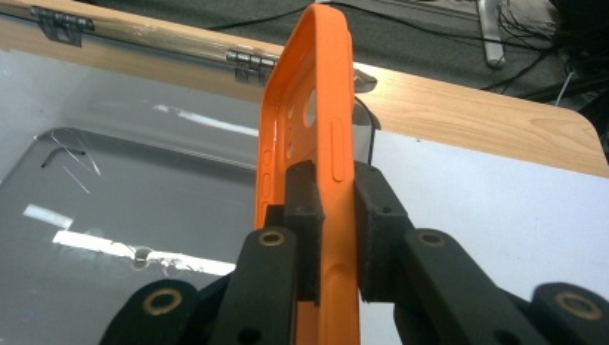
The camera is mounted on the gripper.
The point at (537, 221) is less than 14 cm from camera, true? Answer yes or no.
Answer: no
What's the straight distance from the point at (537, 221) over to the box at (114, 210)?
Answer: Somewhere around 31.3 cm.
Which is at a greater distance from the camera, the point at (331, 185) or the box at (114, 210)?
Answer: The box at (114, 210) is more distant.
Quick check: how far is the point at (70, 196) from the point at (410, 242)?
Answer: 23.5 cm or so.
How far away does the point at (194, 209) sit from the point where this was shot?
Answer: Around 22.3 cm.
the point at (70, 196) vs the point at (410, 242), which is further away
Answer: The point at (70, 196) is more distant.
